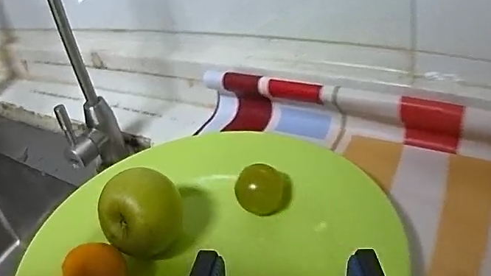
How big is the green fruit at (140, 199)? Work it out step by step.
Physical size ≈ 4.9 cm
Edges: (140, 167), (140, 257)
Apparent size = 257 - 167 = 90 px
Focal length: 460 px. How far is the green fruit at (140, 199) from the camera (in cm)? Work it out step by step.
Depth = focal length * physical size / apparent size = 460 * 4.9 / 90 = 25.0 cm
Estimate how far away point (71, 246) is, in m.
0.25
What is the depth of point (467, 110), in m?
0.27
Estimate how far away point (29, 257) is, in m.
0.24
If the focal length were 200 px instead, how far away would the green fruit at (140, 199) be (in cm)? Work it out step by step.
Depth = focal length * physical size / apparent size = 200 * 4.9 / 90 = 10.9 cm
